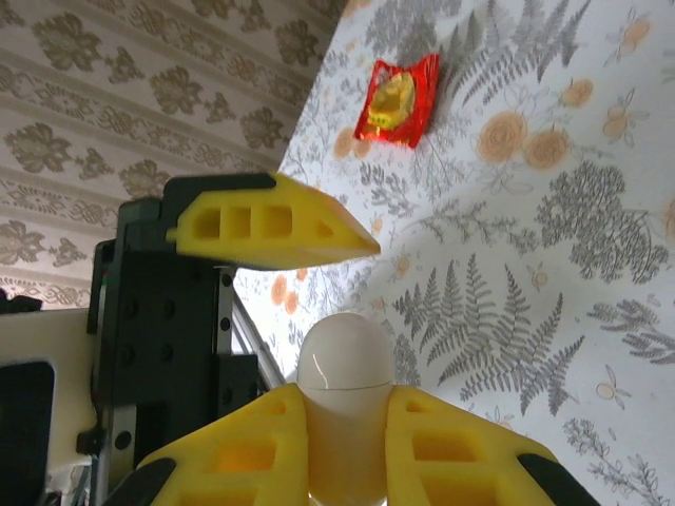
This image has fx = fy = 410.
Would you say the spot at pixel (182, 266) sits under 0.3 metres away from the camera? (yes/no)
yes
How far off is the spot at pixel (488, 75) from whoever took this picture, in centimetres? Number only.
33.7
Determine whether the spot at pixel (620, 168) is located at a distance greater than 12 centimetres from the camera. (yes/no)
yes
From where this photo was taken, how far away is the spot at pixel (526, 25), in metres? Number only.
0.317
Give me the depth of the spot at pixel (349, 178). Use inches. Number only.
18.3
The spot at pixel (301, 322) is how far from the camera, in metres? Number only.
0.478
